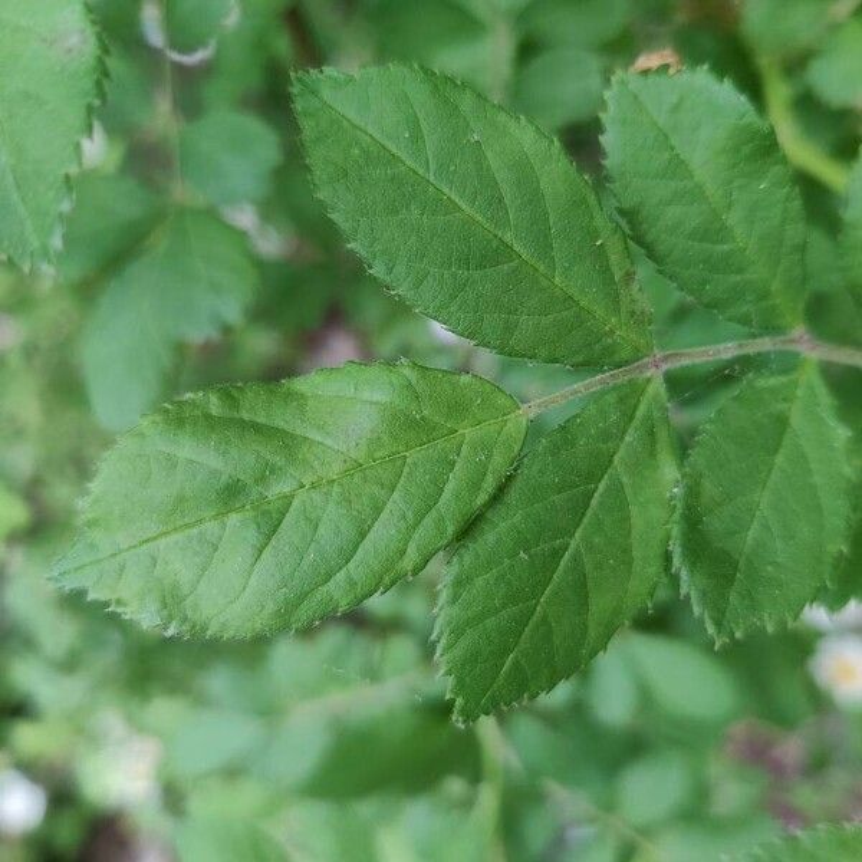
The span of the green leaflet at (x=292, y=497) from edge to edge is 1.9 cm.
The true length of the green leaflet at (x=292, y=497), not its pixel size, is 3.9 cm.
